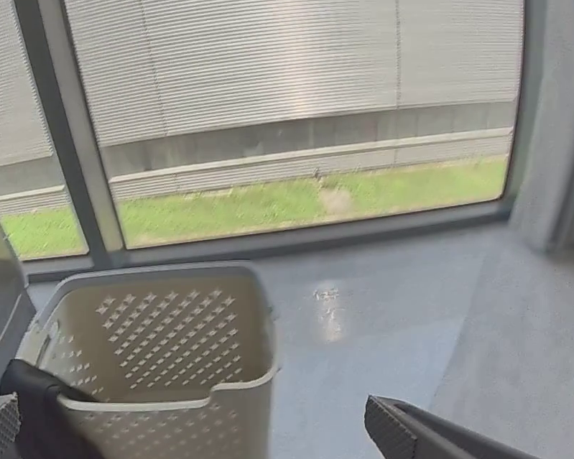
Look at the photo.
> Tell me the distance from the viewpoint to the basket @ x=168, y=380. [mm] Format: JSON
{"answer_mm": 769}
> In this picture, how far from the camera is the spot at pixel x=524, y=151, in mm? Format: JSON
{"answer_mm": 1310}
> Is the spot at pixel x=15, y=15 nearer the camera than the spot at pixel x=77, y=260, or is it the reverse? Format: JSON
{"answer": "spot at pixel x=15, y=15"}
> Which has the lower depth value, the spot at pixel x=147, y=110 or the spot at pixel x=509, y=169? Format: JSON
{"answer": "spot at pixel x=147, y=110"}
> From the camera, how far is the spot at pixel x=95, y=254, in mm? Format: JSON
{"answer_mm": 1012}
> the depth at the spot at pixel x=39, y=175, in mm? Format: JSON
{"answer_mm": 970}
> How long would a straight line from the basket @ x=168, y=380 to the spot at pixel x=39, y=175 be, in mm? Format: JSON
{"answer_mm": 743}
